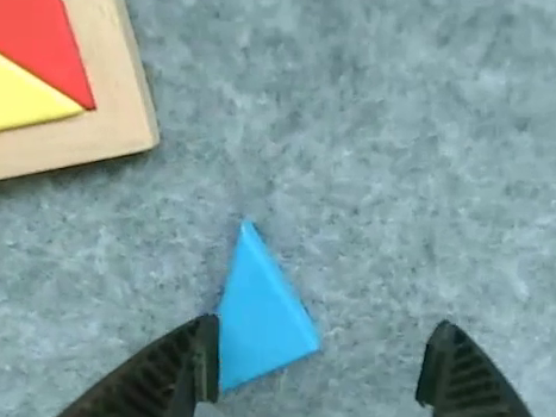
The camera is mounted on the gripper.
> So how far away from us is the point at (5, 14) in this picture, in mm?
It's roughly 101 millimeters from the lens.
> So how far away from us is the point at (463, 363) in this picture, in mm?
It's roughly 104 millimeters from the lens.
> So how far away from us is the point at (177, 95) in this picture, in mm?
It's roughly 115 millimeters from the lens.
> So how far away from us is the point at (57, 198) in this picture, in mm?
It's roughly 122 millimeters from the lens.
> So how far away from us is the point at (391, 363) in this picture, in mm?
It's roughly 134 millimeters from the lens.
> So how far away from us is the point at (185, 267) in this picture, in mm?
It's roughly 126 millimeters from the lens.
